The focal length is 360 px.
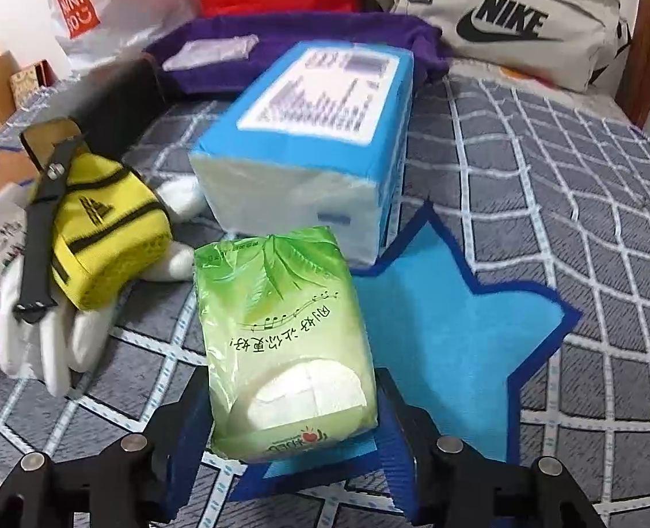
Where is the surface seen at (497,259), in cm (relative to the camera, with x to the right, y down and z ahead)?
(9.0, -0.3, 16.9)

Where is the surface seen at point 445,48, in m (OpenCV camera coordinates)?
(0.157, -0.273, 0.372)

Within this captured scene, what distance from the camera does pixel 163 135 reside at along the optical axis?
0.264 meters

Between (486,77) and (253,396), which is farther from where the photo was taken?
(486,77)

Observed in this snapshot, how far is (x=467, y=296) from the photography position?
15.8cm

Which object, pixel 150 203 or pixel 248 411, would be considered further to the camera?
pixel 150 203

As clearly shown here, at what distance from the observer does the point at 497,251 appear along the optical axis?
172 mm

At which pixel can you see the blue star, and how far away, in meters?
(452, 341), 0.143 meters

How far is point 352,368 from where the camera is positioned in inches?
4.11

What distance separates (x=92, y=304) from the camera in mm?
136

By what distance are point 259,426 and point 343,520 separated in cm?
4.8

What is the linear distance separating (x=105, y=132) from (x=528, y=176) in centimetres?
30.4

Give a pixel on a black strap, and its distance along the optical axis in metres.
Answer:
[40,232], 0.137 metres

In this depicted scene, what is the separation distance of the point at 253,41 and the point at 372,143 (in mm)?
348

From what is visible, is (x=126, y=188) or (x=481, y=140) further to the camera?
(x=481, y=140)

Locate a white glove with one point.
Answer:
(38, 331)

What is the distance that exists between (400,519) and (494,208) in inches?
6.70

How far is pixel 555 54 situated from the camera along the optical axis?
319 millimetres

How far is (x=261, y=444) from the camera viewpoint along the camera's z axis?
0.097m

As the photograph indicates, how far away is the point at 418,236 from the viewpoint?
0.184 meters

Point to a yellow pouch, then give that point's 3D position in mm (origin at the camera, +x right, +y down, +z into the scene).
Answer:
[102, 232], at (-110, -17, 151)

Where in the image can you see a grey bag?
(497, 7)
